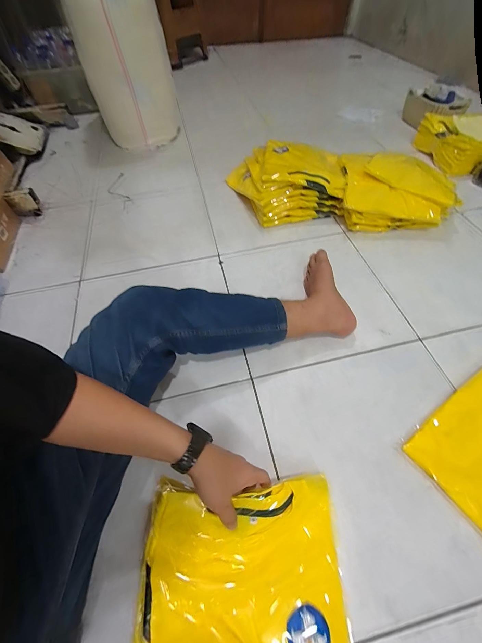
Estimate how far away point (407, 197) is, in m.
0.799
